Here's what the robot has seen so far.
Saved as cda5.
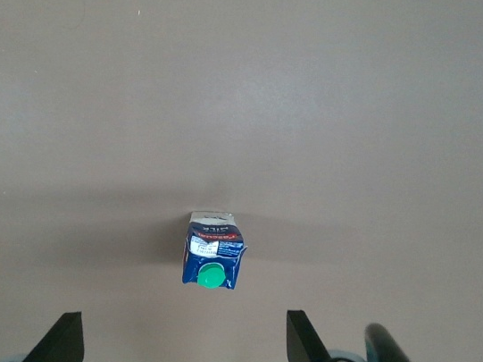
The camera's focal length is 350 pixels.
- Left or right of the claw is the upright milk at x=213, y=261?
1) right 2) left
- 1
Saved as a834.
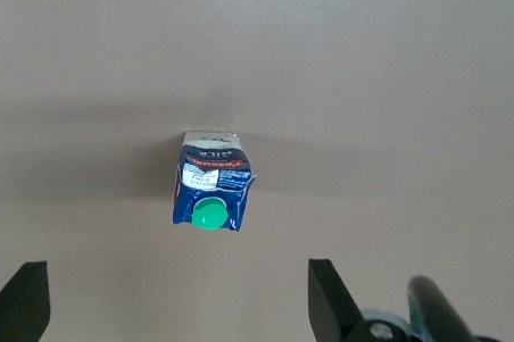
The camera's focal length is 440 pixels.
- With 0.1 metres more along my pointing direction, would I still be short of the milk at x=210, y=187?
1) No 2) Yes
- 2
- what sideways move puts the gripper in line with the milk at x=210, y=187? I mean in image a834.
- 0.017 metres to the right
